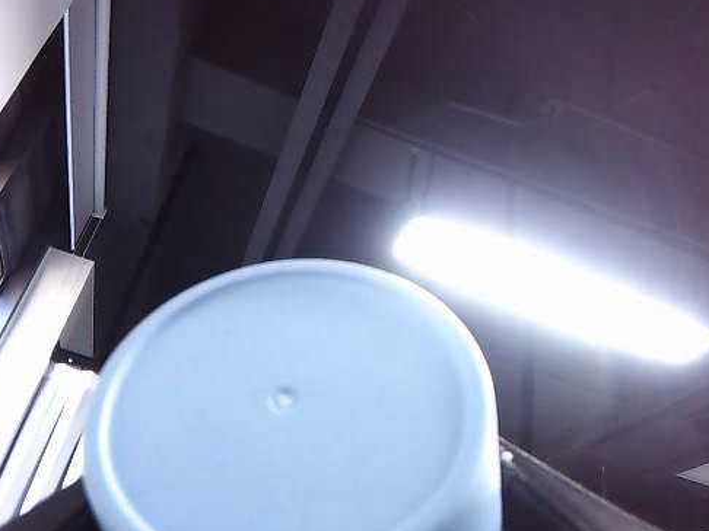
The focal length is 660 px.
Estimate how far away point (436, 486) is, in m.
0.08
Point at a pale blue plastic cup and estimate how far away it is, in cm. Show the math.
Pixel: (292, 473)
Opposite edges: (85, 470), (498, 467)
Apparent size = √((498 - 85)² + (470 - 467)²) = 413 px
Real size ≈ 5.5 cm
Distance = focal length × real size / apparent size = 660 × 5.5 / 413 = 8.8 cm
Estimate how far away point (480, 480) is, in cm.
8.4
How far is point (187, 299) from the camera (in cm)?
10.5
